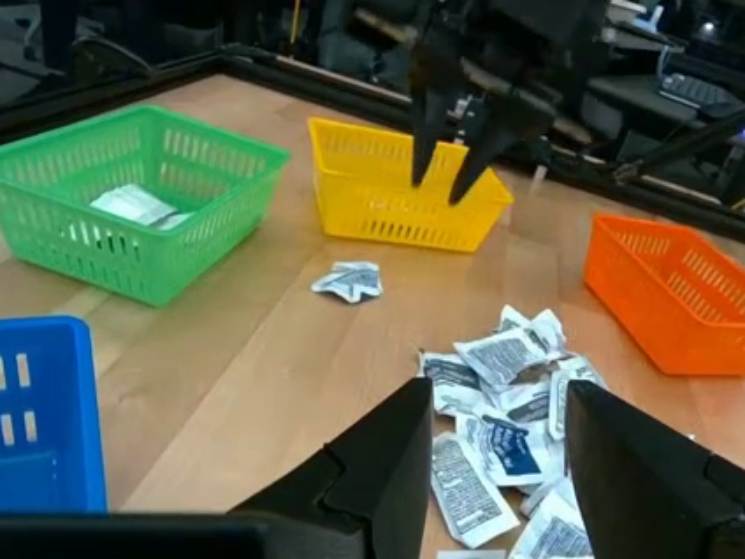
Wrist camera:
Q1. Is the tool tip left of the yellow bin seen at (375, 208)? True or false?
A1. False.

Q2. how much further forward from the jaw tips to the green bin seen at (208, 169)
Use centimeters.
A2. 31.6 centimeters.

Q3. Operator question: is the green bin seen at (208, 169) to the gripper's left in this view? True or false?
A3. True.

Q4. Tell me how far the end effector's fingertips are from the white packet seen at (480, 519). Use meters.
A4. 0.150 meters.

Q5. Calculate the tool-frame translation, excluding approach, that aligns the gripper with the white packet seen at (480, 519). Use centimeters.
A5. Right: 0.6 centimeters; down: 11.2 centimeters.

